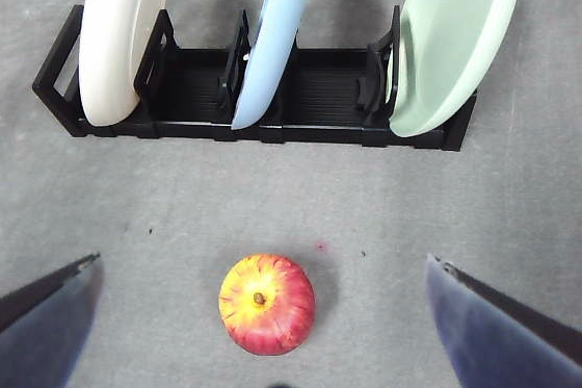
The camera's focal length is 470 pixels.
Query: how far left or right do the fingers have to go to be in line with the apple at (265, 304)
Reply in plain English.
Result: Roughly 6 mm left.
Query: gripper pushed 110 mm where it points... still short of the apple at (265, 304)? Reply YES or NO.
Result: YES
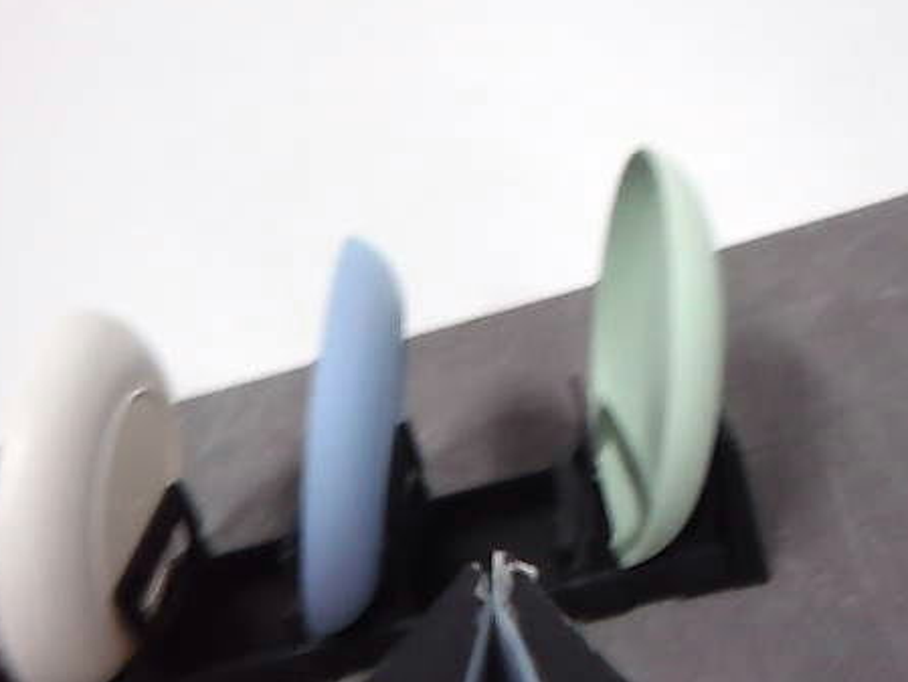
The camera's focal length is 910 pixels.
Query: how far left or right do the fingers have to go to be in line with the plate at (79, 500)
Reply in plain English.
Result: Roughly 181 mm left.
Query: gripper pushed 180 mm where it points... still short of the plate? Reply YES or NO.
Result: YES
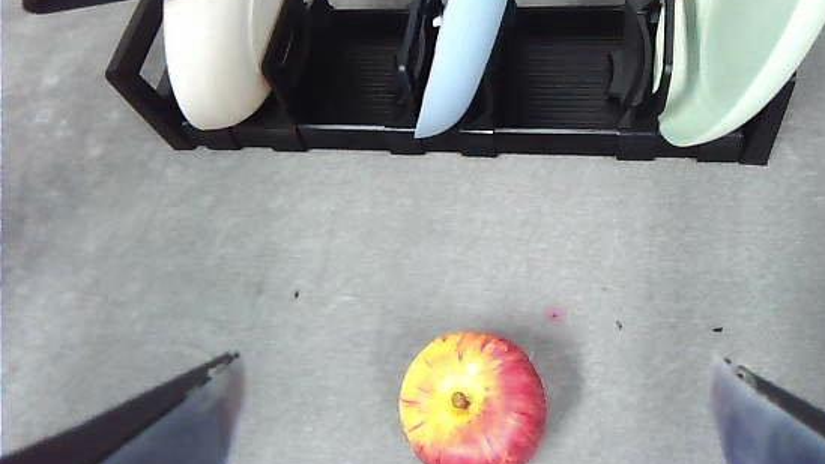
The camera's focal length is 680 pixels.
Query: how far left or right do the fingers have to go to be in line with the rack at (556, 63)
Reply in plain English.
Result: Roughly 45 mm right.
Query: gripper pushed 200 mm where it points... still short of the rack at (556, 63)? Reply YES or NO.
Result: YES
